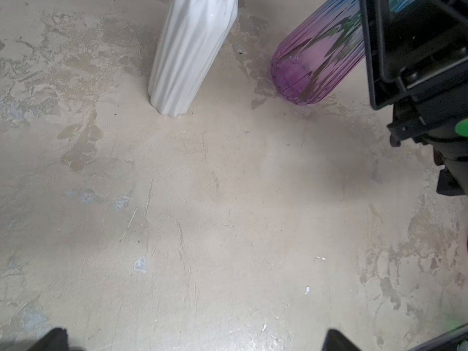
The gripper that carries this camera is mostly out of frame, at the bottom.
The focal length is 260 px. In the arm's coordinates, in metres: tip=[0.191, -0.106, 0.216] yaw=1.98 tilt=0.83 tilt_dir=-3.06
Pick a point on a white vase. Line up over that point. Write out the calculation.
White vase: at (201, 16)
Going straight down, the gripper lands at: (136, 304)
Gap right in the image ≈ 0.023 m
Gap up in the image ≈ 0.217 m
Image right, in the arm's axes = (cos(yaw), sin(yaw)) = (cos(1.98), sin(1.98)) = (-0.398, 0.917)
Image up, in the arm's axes = (-sin(yaw), cos(yaw)) = (-0.917, -0.398)
Move = gap right × image right + gap up × image up = 0.023 × (-0.398, 0.917) + 0.217 × (-0.917, -0.398) = (-0.208, -0.065) m
Goal = tip + move = (0.191, -0.106) + (-0.208, -0.065) = (-0.017, -0.171) m
Distance to move = √((-0.208)² + (-0.065)²) = 0.218 m
Lined up already (within 0.02 m)? 0.218 ≥ 0.02, so no
